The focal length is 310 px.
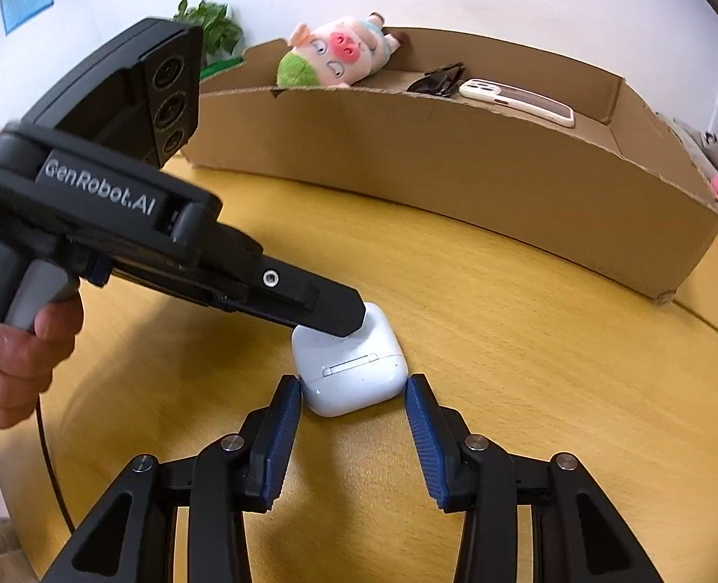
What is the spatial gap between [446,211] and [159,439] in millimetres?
205

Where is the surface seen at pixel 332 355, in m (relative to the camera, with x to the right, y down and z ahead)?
(-0.010, 0.025, 0.118)

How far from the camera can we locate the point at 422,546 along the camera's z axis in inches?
3.41

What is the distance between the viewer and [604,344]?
0.126 metres

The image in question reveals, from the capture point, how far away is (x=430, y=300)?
0.154 metres

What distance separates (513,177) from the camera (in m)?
0.134

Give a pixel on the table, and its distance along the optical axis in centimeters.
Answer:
(507, 338), 13.7 centimeters

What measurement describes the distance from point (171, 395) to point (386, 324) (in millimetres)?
116

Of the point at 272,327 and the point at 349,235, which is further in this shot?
the point at 349,235

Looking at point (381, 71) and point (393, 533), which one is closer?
point (393, 533)

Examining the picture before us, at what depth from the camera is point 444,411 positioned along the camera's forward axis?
0.092 m

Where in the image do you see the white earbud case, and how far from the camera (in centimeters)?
(348,368), 11.4 centimeters

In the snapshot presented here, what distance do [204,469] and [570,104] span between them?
513 mm

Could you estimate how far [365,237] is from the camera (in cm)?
18.6

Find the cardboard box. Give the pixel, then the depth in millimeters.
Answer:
[457, 155], 142 millimeters

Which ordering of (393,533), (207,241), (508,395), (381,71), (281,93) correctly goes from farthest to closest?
(381,71) > (281,93) > (508,395) > (393,533) > (207,241)

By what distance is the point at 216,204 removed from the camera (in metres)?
0.066

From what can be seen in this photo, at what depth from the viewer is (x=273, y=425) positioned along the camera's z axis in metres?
0.083

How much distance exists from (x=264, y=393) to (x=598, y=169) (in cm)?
18.5

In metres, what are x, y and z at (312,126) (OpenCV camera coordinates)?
(-0.027, -0.099, 0.167)
